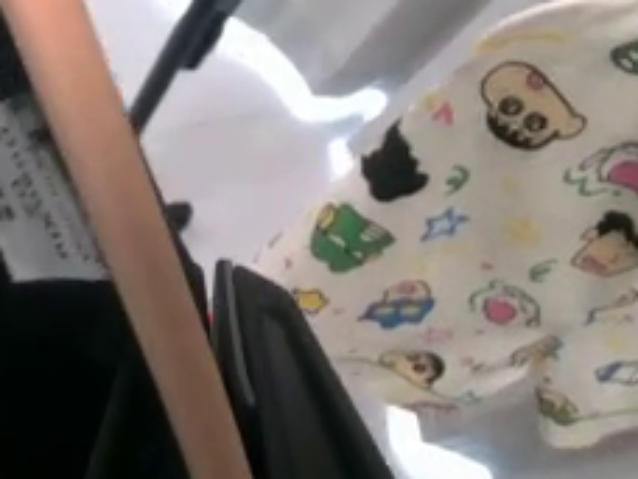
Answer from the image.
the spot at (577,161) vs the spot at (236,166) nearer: spot at (577,161)
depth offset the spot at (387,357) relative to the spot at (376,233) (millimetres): 144
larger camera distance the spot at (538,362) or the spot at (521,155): spot at (538,362)
